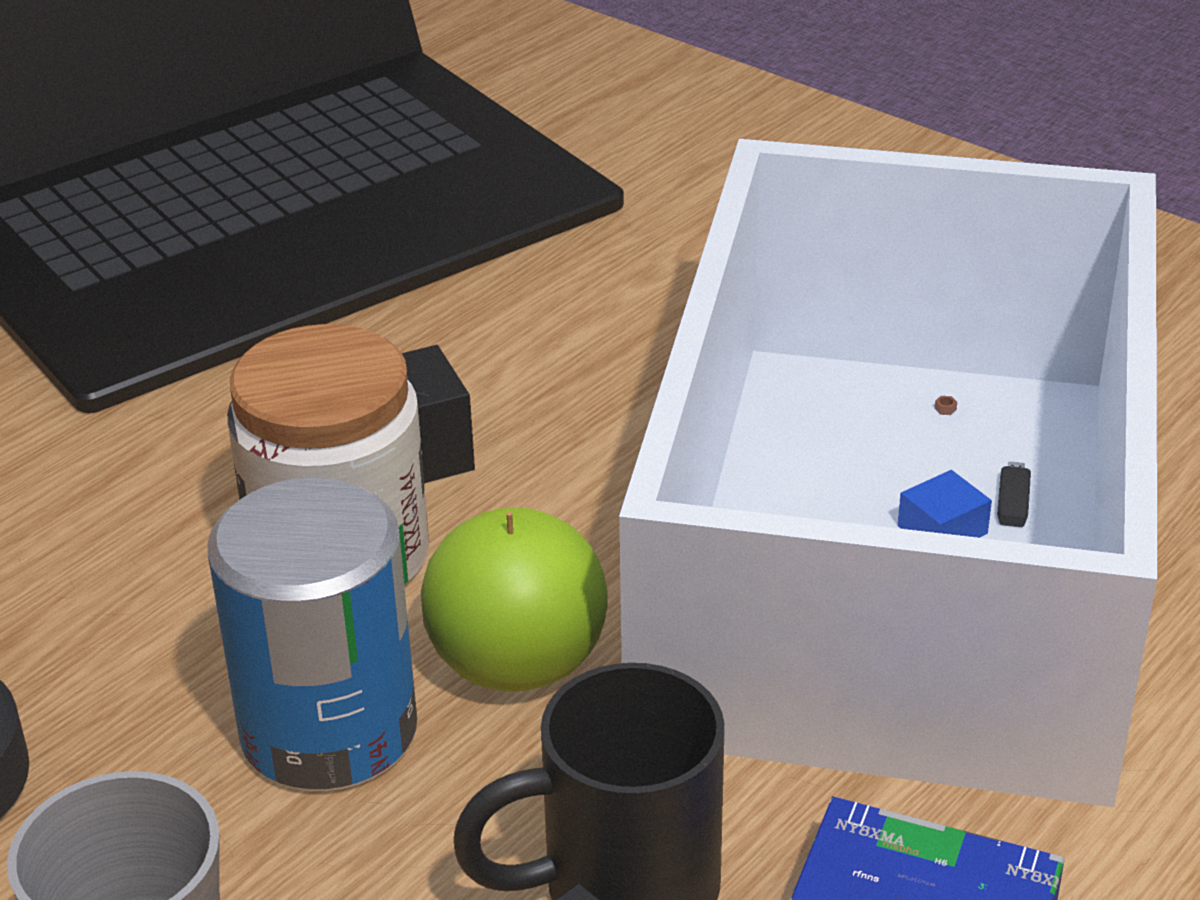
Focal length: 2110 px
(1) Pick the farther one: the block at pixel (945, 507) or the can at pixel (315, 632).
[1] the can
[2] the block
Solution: [2] the block
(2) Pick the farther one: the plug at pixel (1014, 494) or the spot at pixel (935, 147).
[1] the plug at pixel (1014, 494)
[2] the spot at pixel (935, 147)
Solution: [2] the spot at pixel (935, 147)
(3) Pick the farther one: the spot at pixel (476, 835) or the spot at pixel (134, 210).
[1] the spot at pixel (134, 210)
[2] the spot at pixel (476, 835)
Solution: [1] the spot at pixel (134, 210)
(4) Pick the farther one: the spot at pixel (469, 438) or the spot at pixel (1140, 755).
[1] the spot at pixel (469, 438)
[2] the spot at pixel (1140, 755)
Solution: [1] the spot at pixel (469, 438)
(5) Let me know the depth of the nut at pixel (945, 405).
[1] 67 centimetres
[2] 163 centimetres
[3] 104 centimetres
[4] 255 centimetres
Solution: [3] 104 centimetres
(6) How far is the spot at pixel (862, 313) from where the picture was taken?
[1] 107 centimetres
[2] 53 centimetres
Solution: [1] 107 centimetres
